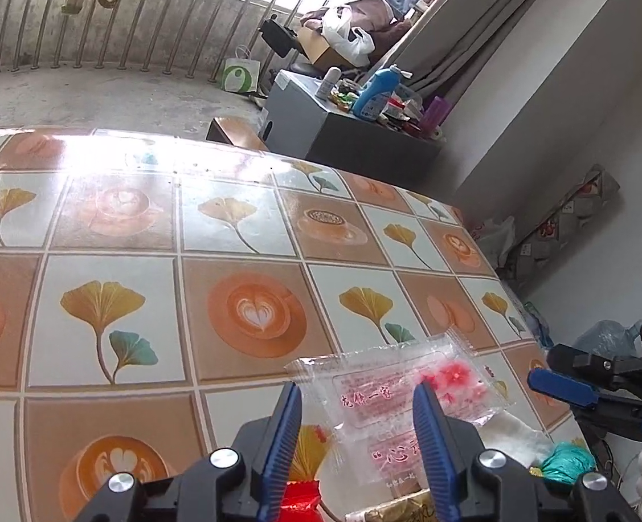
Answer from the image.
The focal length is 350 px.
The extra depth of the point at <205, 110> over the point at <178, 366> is 139.5 centimetres.
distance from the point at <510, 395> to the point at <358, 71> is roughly 147.1 centimetres
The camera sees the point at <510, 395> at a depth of 27.2 centimetres.
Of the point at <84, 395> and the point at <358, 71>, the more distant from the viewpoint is the point at <358, 71>.
